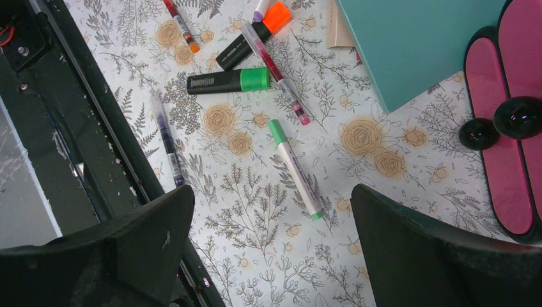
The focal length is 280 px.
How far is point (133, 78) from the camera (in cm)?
38.0
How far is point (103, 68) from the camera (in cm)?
39.2
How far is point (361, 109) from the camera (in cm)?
31.1
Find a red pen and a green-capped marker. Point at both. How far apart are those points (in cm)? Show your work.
Red pen: at (188, 38), depth ≈ 35.9 cm
Green-capped marker: at (288, 157), depth ≈ 31.0 cm
Offset across the image ≈ 20.0 cm
Depth offset = 35.9 - 31.0 = 4.9 cm
Straight-line distance = √(offset across the image² + depth offset²) = √(20.0² + 4.9²) = 20.6 cm
